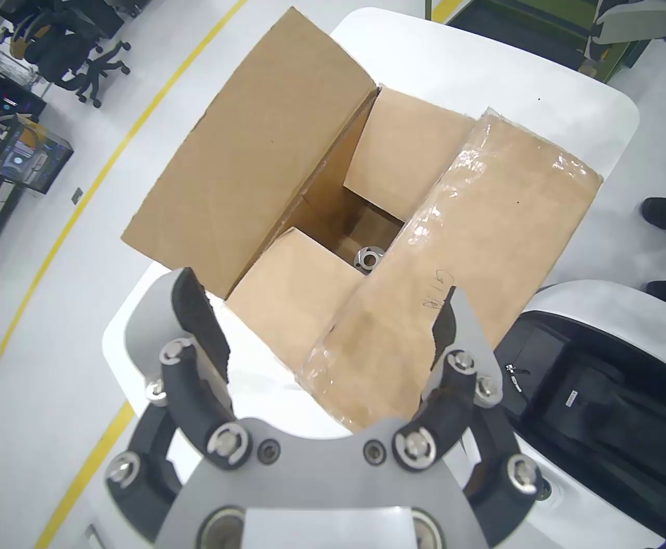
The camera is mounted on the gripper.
How far apart, point to point, are point (411, 52) and point (397, 139)? Measure in centimeters. Leave out the unit.
Answer:
33.9
What is the depth value of point (427, 266)? Measure in centimeters. Leave out the unit.
Answer:
22.0
depth from camera for point (277, 460)
Measure in centimeters. Leave out the unit.
Answer:
5.5
Quick one: depth of point (228, 319)? Measure in centimeters. Leave out the unit.
Answer:
46.9
How far away does point (397, 139) sit from the point where this was shot? Measure in centimeters. Leave out the unit.
Answer:
28.2
